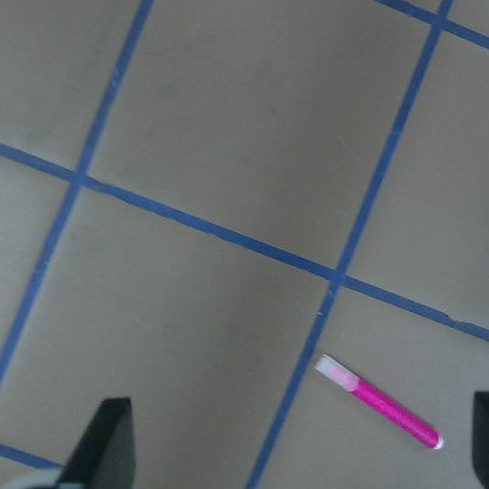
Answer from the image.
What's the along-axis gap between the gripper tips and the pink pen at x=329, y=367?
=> Estimated 31.7 cm.
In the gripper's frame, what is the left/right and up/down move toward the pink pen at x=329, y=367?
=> Move the gripper 4.9 cm to the right and 11.9 cm down.
